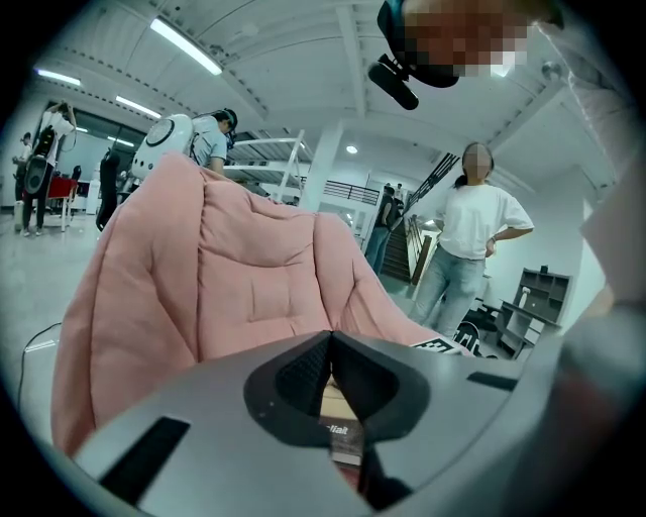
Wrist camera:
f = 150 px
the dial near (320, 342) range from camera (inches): not in frame
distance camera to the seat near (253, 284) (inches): 13.5
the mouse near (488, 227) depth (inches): not found
